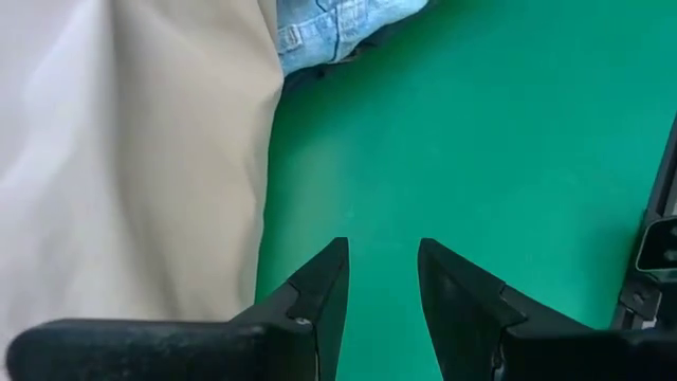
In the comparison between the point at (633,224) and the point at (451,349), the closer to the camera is the point at (451,349).
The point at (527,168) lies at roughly 25.9 cm from the camera.
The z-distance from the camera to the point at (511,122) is 27.2 cm.
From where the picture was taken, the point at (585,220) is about 25.1 cm away.
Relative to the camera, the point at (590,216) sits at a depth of 25.2 cm.
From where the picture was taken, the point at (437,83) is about 27.5 cm away.
